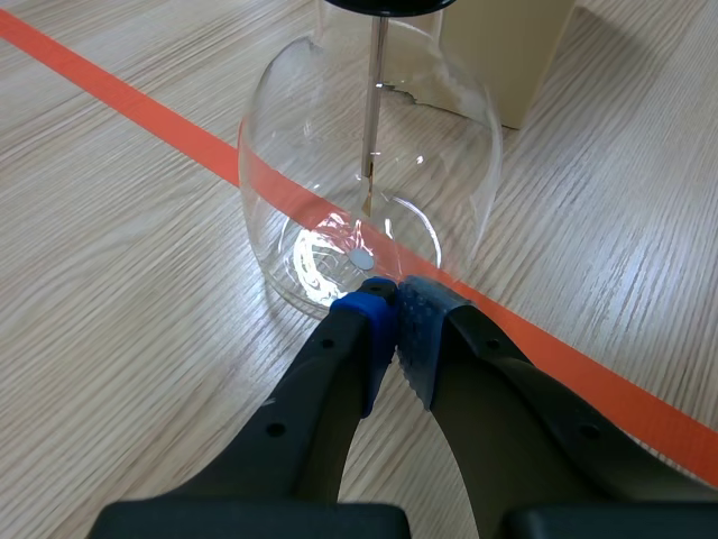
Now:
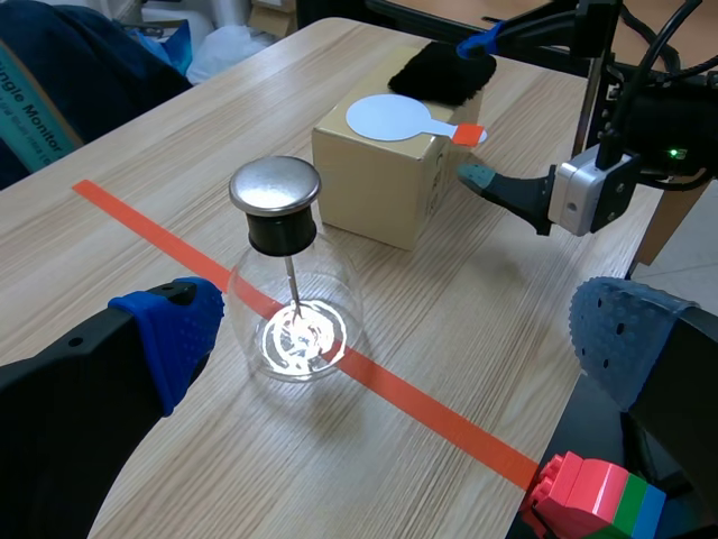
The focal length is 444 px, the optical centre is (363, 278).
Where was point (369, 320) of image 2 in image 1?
[469, 229]
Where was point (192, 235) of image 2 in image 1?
[166, 91]
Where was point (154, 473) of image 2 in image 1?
[90, 492]
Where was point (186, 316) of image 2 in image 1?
on the gripper
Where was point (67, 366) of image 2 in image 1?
on the gripper
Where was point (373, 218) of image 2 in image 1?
[468, 68]
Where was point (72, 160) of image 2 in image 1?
out of view
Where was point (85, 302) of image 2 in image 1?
out of view
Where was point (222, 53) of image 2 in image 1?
out of view
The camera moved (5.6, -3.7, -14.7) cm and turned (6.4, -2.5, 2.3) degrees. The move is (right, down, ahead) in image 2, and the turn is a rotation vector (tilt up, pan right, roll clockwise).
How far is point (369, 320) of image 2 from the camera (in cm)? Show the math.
In image 1: (469, 229)
Lens distortion: small
Without the rotation = (469, 229) rotated by (-6.4, 2.5, -2.3) degrees = (488, 274)
Parallax in x = 488 - 369 = 119 px
Pixels from centre = 488 - 363 = 125 px
Depth = (focal length * move right - pixels from centre * move ahead) / parallax = (444 * 5.6 - 125 * (-14.7)) / 119 = (2486.4 - (-1837.5)) / 119 = 4323.9 / 119 = 36.3 cm
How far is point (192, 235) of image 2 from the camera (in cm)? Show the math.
In image 1: (166, 91)
Lens distortion: small
Without the rotation = (166, 91) rotated by (-6.4, 2.5, -2.3) degrees = (190, 157)
Parallax in y = 157 - 235 = -78 px
Pixels from centre = 157 - 278 = -121 px
Depth = (focal length * move down - pixels from centre * move ahead) / parallax = (444 * (-3.7) - (-121) * (-14.7)) / (-78) = (-1642.8 - 1778.7) / (-78) = -3421.5 / (-78) = 43.9 cm
